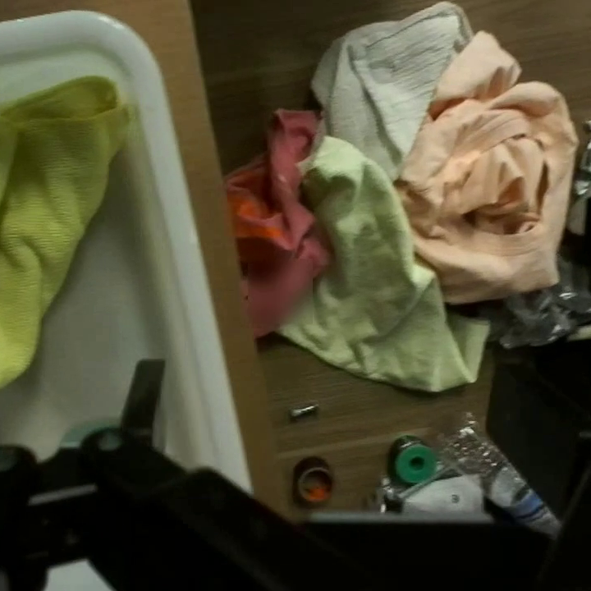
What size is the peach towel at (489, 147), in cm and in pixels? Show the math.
True size ≈ 26.3 cm
Endpoints: (465, 303), (505, 50)
Apparent size = √((505 − 465)² + (303 − 50)²) = 256 px
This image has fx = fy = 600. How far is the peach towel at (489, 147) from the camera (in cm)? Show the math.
Depth = focal length × true size / apparent size = 600 × 26.3 / 256 = 61.6 cm
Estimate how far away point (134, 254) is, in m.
0.395
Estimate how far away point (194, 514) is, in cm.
8.8
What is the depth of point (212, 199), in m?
0.390
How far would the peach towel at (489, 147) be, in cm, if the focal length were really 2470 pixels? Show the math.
Depth = focal length × true size / apparent size = 2470 × 26.3 / 256 = 253.8 cm
